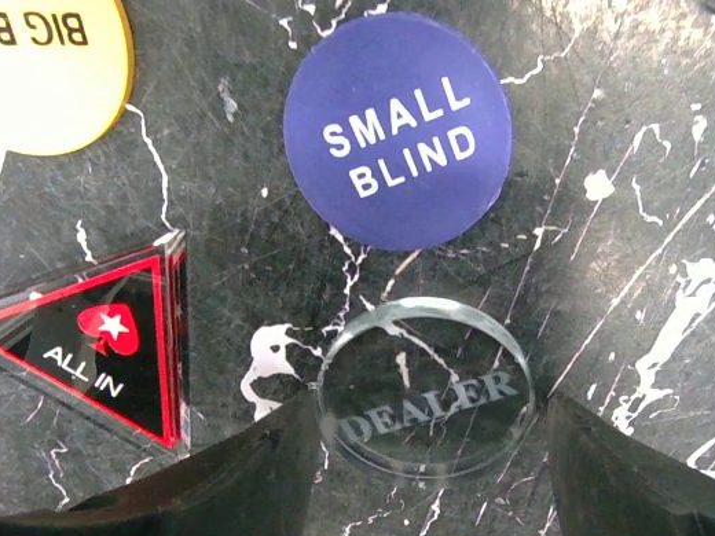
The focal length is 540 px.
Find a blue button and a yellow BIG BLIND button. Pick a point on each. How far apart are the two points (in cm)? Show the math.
Blue button: at (399, 138), depth ≈ 11.3 cm
Yellow BIG BLIND button: at (66, 51), depth ≈ 10.5 cm
Offset in the image plane ≈ 6.7 cm
Depth offset = 11.3 - 10.5 = 0.8 cm
Straight-line distance = √(offset in the image plane² + depth offset²) = √(6.7² + 0.8²) = 6.7 cm
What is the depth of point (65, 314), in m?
0.131
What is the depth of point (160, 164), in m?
0.119
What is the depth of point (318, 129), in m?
0.112
